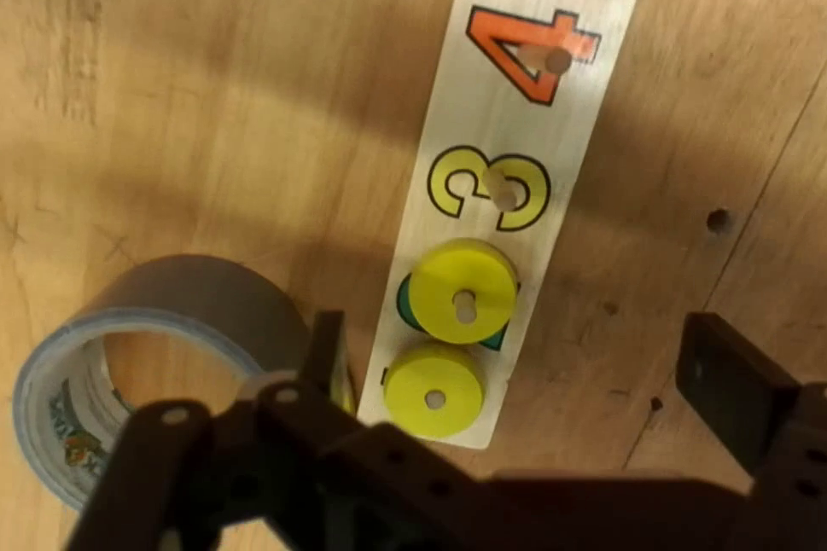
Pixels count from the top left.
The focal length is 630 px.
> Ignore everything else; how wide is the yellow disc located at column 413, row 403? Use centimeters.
3.7 cm.
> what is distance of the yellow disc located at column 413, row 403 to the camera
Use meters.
0.231 m.
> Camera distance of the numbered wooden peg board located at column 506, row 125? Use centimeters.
21.3 cm.
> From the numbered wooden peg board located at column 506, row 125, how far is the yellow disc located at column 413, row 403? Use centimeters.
10.5 cm.
